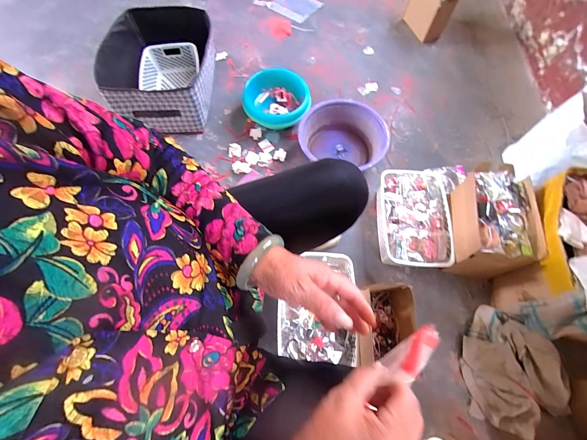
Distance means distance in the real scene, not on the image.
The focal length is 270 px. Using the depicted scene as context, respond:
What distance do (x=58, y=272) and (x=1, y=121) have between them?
103mm

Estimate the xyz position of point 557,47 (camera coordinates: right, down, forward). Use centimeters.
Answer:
(100.1, -65.5, 103.4)

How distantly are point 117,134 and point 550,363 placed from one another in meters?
0.985

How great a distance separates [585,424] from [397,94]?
3.709ft

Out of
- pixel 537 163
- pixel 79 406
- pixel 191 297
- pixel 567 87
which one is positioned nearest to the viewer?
pixel 79 406

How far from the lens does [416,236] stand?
77.7 centimetres

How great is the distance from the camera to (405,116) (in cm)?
106.7

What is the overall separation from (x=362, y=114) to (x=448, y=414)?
92.0 cm

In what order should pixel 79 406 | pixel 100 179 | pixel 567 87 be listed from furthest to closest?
pixel 567 87, pixel 100 179, pixel 79 406

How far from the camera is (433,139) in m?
1.031

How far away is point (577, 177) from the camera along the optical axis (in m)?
0.678

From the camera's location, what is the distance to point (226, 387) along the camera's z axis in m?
0.252

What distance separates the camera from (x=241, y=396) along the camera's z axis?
12.97 inches

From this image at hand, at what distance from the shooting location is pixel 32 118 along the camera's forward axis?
0.177 m

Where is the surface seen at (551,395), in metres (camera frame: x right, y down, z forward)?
(0.626, 0.427, 0.662)

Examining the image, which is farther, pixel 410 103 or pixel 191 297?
pixel 410 103

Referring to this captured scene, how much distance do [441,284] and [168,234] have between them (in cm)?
82.0

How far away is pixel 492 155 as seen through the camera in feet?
3.410

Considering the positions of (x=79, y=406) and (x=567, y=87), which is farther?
(x=567, y=87)

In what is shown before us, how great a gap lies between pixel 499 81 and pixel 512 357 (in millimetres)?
1065

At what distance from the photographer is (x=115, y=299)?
0.182 meters

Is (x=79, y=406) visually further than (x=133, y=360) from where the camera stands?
No

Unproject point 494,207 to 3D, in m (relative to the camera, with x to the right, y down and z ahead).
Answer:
(0.515, -0.032, 0.696)
